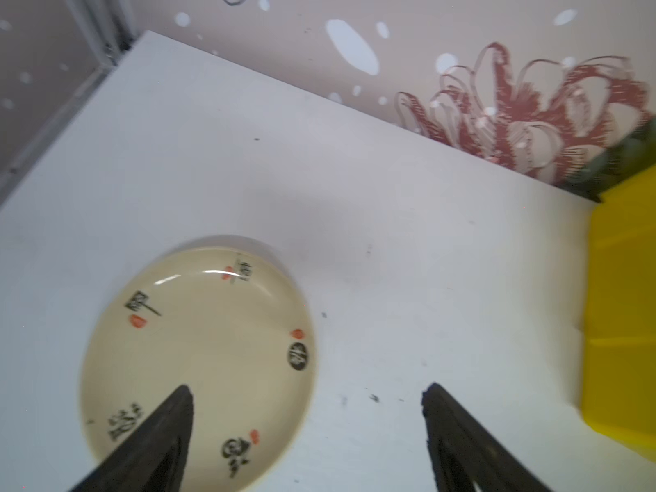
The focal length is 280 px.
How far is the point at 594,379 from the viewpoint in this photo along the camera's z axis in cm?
24.9

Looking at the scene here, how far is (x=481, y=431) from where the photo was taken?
0.252 ft

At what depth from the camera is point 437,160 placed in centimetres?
31.1

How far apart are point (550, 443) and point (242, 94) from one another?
402 millimetres

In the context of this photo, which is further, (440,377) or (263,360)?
(440,377)

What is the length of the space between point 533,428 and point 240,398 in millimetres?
232

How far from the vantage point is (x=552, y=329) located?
0.271 meters

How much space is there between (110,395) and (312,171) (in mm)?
226

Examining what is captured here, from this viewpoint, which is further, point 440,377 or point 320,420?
point 440,377

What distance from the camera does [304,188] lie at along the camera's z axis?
0.864ft

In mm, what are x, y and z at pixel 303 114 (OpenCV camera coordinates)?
(-27, -133, 293)

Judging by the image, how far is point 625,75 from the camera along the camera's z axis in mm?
251

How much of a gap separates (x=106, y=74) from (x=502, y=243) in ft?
1.572

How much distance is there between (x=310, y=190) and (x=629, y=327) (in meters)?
0.279

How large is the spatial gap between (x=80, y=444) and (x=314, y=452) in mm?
151

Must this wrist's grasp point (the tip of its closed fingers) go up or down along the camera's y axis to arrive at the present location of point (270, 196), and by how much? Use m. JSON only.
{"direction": "up", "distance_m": 0.092}

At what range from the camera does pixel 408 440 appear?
212 millimetres

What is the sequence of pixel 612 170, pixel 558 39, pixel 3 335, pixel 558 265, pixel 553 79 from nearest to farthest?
pixel 3 335 < pixel 558 39 < pixel 553 79 < pixel 558 265 < pixel 612 170

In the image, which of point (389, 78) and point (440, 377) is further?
point (389, 78)

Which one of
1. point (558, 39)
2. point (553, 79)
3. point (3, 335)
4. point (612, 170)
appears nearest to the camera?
point (3, 335)

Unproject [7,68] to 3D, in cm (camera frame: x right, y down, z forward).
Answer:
(-29.2, -15.2, 22.5)

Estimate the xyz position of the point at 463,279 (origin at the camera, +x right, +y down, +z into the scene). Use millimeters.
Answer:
(125, 28, 268)

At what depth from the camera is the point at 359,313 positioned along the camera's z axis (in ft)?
0.773

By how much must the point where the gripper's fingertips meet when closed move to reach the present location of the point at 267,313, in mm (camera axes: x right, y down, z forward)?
(-40, 0, 116)

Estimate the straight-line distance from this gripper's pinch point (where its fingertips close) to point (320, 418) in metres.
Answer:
0.127

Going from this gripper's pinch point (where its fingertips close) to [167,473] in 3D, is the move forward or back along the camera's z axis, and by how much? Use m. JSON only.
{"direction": "back", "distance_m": 0.018}

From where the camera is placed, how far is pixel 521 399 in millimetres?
242
